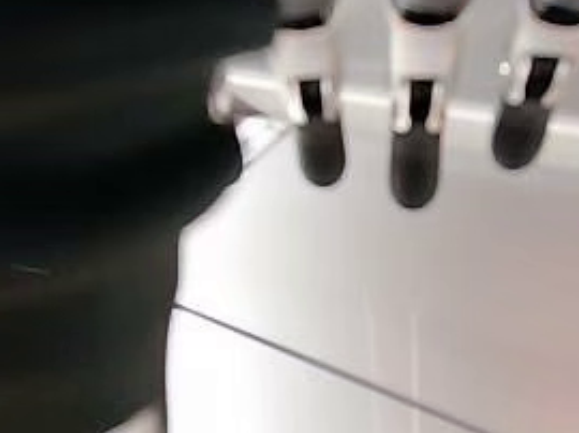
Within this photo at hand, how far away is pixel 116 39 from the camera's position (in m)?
0.059

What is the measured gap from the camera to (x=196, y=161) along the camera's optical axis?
68mm

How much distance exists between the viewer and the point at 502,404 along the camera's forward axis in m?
0.592

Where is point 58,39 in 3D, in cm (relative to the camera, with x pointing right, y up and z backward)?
(-1.7, 1.3, -5.7)

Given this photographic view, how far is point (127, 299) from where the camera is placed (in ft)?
0.218

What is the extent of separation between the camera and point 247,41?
0.067 meters

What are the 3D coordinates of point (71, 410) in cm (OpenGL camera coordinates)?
(-2.2, -1.9, -6.7)

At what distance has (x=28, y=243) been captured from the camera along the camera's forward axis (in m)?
0.061

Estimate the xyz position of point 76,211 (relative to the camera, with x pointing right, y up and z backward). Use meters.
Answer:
(-0.018, 0.000, -0.062)

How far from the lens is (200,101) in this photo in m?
0.067

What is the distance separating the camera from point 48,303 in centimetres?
6.3

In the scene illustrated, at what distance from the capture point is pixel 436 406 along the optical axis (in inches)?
23.91
